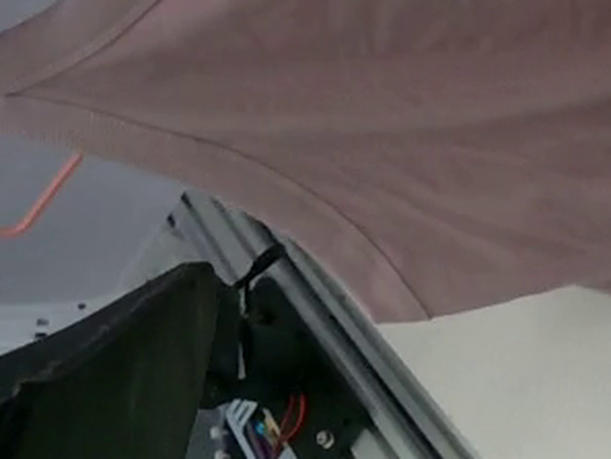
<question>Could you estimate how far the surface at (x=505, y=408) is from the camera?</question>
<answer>21.2 in.</answer>
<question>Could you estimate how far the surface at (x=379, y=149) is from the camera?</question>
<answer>14.4 in.</answer>
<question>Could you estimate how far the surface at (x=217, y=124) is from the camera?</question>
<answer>13.6 in.</answer>
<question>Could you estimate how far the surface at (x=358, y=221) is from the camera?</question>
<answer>14.8 in.</answer>
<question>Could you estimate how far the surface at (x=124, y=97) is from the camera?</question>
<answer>13.3 in.</answer>
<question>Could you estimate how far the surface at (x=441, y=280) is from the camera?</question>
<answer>15.4 in.</answer>
